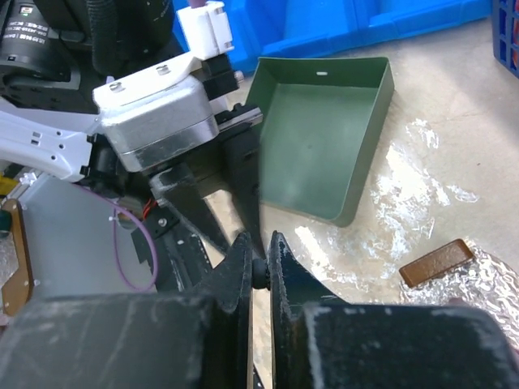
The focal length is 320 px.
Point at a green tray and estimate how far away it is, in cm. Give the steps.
Pixel: (325, 107)
Endpoints: (285, 208), (331, 59)
Apparent span = √((331 − 285)² + (208 − 59)²) = 156 px
Real span ≈ 20.3 cm
Depth = focal length × real span ÷ apparent span = 320 × 20.3 ÷ 156 = 41.6 cm
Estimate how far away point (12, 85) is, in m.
0.21
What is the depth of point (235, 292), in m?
0.08
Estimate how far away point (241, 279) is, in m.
0.09
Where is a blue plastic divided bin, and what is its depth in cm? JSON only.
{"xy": [287, 28], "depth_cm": 52.3}
